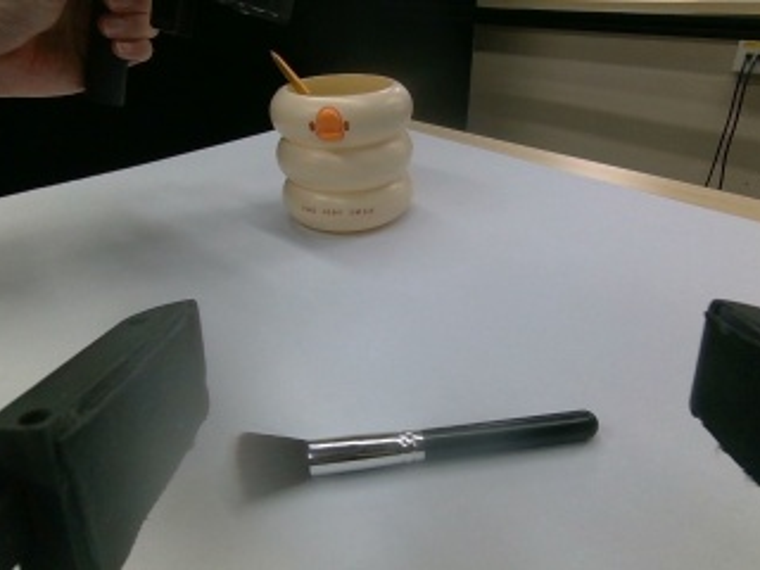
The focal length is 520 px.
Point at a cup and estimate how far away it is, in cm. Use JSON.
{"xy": [343, 124], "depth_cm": 33.1}
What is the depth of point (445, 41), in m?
1.282
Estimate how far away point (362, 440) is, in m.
0.203
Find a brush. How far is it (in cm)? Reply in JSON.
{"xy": [279, 459], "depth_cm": 20.6}
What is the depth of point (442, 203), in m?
0.422
